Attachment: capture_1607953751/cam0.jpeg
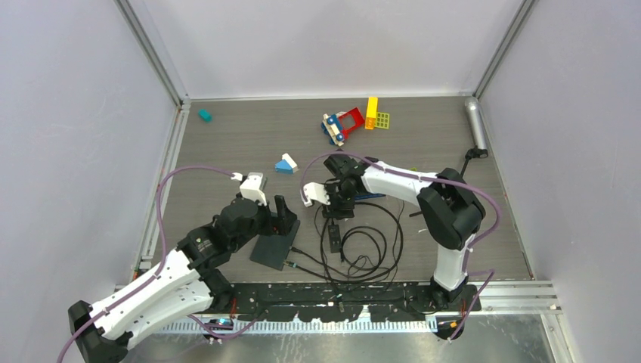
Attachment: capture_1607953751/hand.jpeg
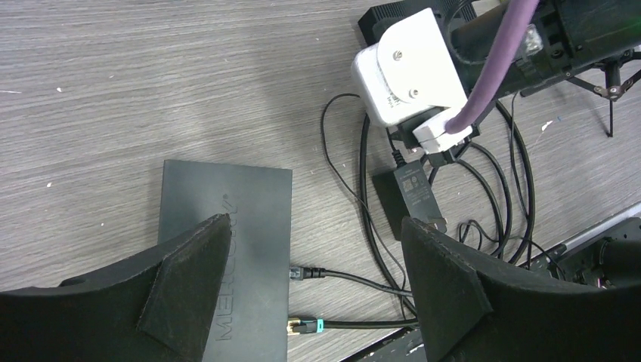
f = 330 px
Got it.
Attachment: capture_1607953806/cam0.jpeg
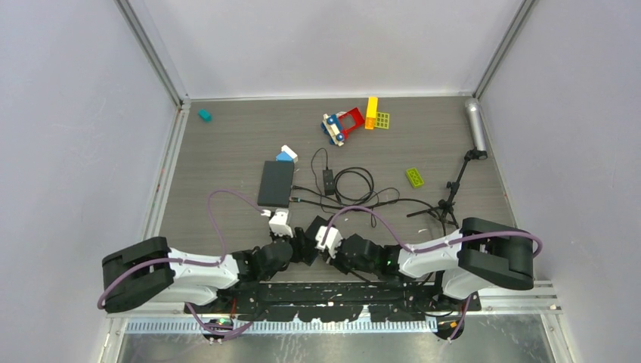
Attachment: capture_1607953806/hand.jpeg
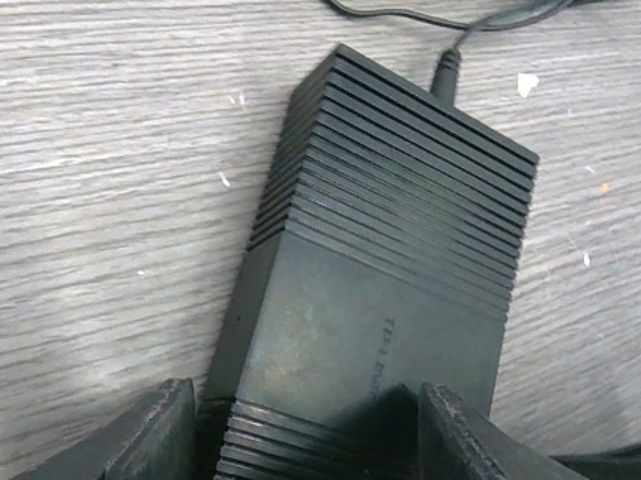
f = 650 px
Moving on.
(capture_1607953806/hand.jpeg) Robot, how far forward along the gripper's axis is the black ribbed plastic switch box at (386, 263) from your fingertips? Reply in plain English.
Depth-wise, along the approach, the black ribbed plastic switch box at (386, 263) lies in front of the fingers by 2.6cm.
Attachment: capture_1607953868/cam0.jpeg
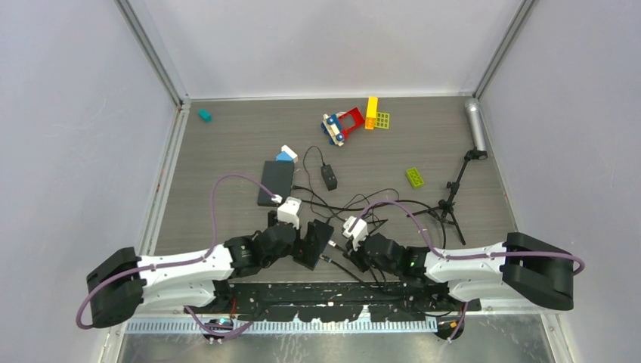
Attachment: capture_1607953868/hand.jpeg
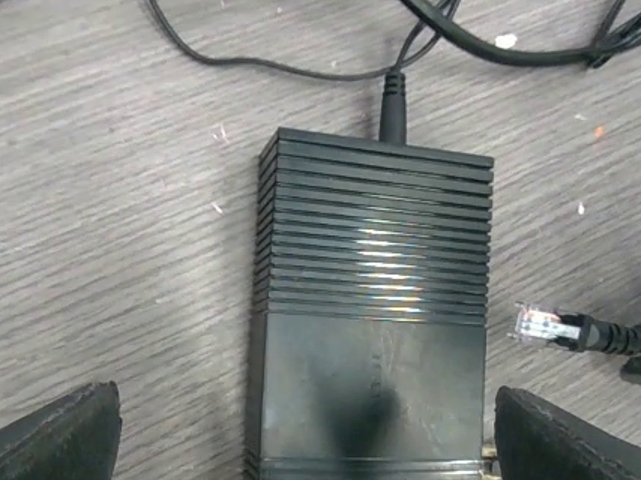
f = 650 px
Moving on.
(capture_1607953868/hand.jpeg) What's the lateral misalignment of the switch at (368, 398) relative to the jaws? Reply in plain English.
The horizontal offset in the image from the tool tip to the switch at (368, 398) is 1.7cm right.
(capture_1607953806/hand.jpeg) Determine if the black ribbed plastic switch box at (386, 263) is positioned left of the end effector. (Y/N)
N
